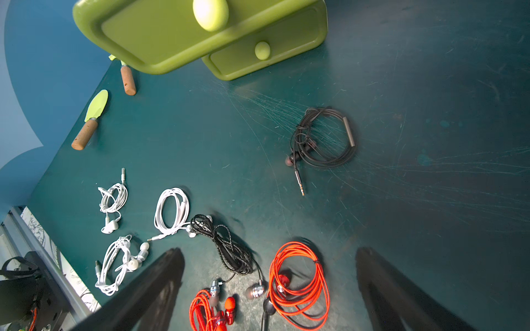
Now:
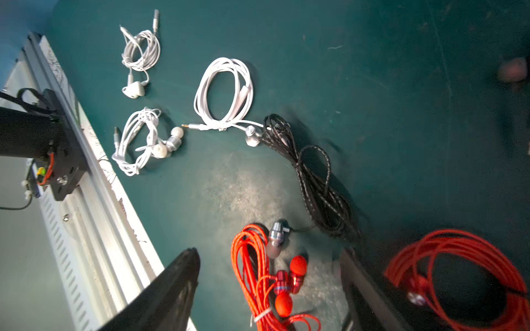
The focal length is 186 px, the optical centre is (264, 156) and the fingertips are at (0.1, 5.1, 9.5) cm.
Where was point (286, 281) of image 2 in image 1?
[223, 316]
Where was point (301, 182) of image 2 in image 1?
[218, 248]
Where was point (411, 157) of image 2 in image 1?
[268, 212]
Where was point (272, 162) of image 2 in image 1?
[206, 242]
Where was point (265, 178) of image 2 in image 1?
[204, 254]
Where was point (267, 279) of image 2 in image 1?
[212, 320]
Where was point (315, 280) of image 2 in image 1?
[242, 309]
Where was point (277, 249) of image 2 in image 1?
[215, 298]
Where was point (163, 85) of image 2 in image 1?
[132, 216]
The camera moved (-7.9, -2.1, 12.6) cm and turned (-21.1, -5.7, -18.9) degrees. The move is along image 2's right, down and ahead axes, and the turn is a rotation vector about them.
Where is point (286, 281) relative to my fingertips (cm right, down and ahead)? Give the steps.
Match in image 1: (223, 316)
Lens distortion: small
With the camera's turn undone = (223, 316) rotated by (21.1, 5.7, 18.9) degrees = (218, 207)
Parallax in y = 207 - 281 = -74 px
Pixels from centre = 207 - 156 = 51 px
Depth = (focal length * move down - pixels from centre * move ahead) / parallax = (186 * (-2.1) - 51 * 12.6) / (-74) = (-390.6 - 642.6) / (-74) = -1033.2 / (-74) = 14.0 cm
Right of the camera: about 1.6 cm
Down from the camera: about 8.8 cm
Offset = (right, down, depth) - fingertips = (1.6, 8.8, 14.0) - (0.1, 5.1, 9.5) = (1.5, 3.7, 4.5) cm
If I closed now, would that point be between the fingertips? no
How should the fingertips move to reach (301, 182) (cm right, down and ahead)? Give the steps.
Match in image 1: (218, 248)
Lens distortion: small
With the camera's turn undone = (218, 248) rotated by (21.1, 5.7, 18.9) degrees = (227, 159)
Parallax in x = 227 - 301 = -74 px
Pixels from centre = 227 - 264 = -37 px
Depth = (focal length * move right - pixels from centre * move ahead) / parallax = (186 * (-7.9) - (-37) * 12.6) / (-74) = (-1469.4 - (-466.2)) / (-74) = -1003.2 / (-74) = 13.6 cm
Right of the camera = (x - centre x) * depth / focal length = (301 - 264) * 13.6 / 186 = 2.7 cm
Down from the camera = (y - centre y) * depth / focal length = (182 - 156) * 13.6 / 186 = 1.9 cm
Offset = (right, down, depth) - fingertips = (2.7, 1.9, 13.6) - (0.1, 5.1, 9.5) = (2.6, -3.2, 4.1) cm
If I closed now, would that point be between the fingertips? no
